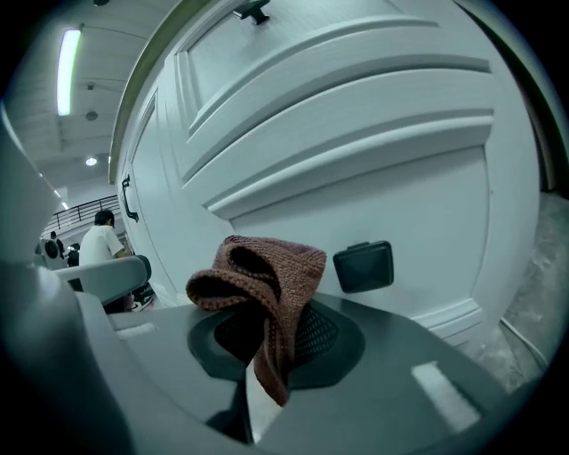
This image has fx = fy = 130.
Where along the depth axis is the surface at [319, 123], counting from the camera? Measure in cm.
Roughly 6.0 centimetres.
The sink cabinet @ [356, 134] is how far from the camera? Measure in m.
Roughly 0.056 metres.
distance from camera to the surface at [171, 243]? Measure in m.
Roughly 0.180 metres.
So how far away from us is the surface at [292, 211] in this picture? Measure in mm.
Roughly 88 millimetres.
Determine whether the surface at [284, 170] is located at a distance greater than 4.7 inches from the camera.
No.
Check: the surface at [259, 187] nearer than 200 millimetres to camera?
Yes.
